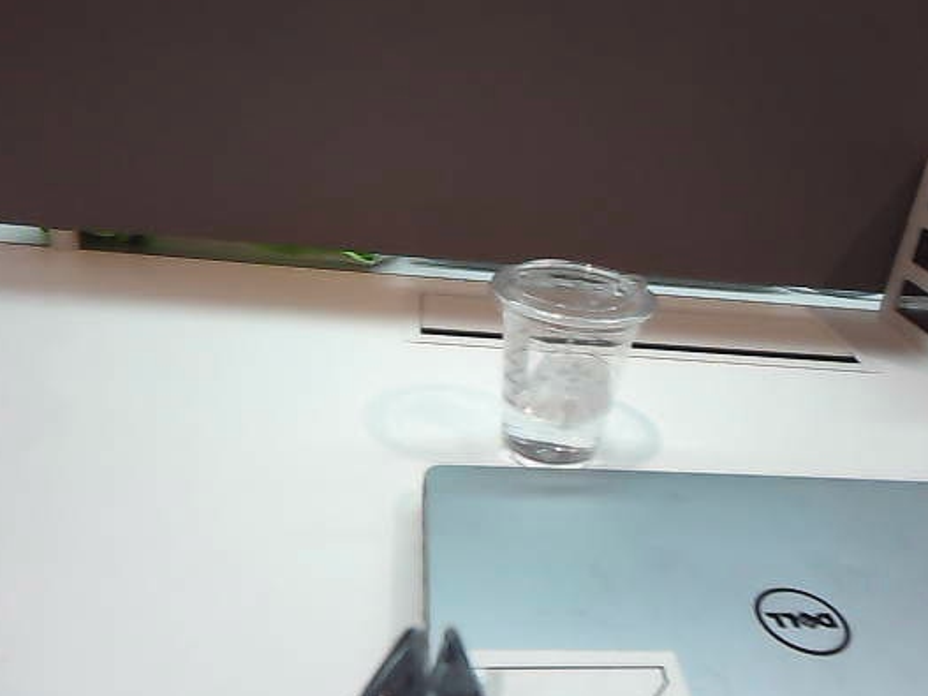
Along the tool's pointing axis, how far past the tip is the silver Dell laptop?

Roughly 18.4 cm.

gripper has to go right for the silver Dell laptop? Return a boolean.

True

